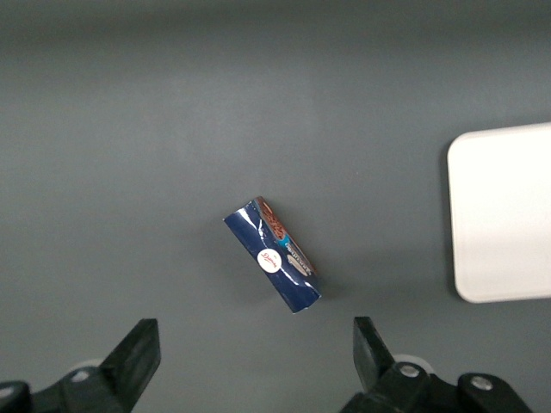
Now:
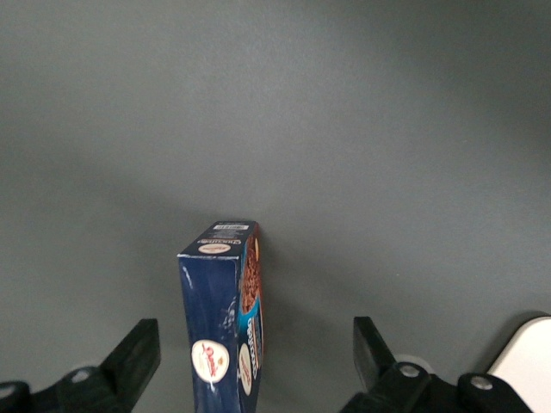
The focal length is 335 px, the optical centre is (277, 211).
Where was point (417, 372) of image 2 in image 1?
on the gripper
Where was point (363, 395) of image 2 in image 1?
on the gripper
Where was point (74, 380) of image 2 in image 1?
on the gripper
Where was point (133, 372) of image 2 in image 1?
on the gripper
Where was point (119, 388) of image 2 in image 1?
on the gripper
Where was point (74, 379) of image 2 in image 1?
on the gripper
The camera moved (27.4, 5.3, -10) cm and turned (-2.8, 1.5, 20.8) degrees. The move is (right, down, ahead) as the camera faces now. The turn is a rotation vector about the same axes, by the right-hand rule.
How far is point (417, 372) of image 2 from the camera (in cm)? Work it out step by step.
Same point in image 1: it moves with the camera, so can't triangulate
Depth by eye: about 10.0 cm
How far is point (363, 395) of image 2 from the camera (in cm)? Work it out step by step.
Same point in image 1: it moves with the camera, so can't triangulate
Depth by eye: about 8.8 cm
